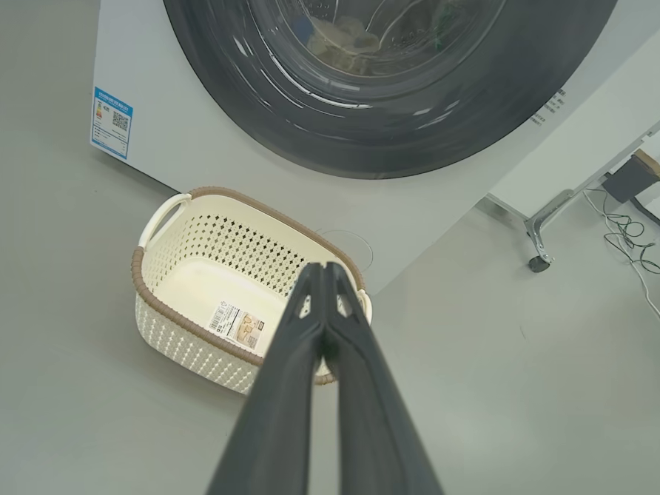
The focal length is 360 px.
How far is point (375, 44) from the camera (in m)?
0.43
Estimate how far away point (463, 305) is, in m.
0.85
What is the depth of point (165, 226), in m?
0.45
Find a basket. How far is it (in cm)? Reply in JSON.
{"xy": [218, 264], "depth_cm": 58.3}
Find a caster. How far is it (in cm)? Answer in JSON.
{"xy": [537, 264], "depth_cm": 115.9}
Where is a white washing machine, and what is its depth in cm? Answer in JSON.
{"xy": [342, 89], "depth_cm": 46.0}
